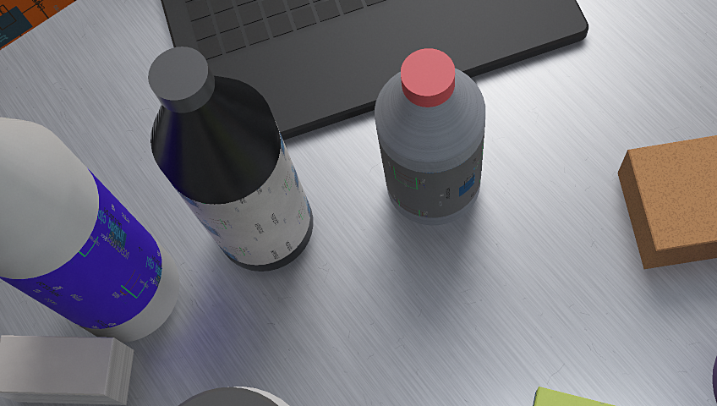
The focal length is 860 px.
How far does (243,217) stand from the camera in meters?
0.51

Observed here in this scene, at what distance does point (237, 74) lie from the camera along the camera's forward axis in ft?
2.14

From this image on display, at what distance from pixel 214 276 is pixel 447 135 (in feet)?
0.68

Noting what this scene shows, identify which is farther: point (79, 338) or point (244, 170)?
point (79, 338)

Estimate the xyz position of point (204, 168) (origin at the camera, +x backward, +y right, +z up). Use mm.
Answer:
(-457, -82, 18)

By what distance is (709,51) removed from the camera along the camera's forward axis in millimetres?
632

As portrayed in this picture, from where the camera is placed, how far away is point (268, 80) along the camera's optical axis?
0.65 meters

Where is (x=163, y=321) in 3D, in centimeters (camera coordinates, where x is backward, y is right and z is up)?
(-59.5, -13.4, -8.2)

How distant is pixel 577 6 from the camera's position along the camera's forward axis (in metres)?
0.64

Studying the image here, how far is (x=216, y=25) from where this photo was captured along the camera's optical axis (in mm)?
669

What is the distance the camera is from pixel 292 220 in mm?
557

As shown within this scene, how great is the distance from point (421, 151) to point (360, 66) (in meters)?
0.16

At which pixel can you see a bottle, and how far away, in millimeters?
[228,161], 458 millimeters

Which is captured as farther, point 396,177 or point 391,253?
point 391,253

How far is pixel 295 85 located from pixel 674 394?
0.34m

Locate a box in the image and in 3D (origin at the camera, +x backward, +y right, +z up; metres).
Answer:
[65,370], at (-0.549, -0.186, -0.106)

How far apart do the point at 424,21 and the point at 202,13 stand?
17.3cm

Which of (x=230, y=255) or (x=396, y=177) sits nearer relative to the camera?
(x=396, y=177)

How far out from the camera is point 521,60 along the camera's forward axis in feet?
2.11
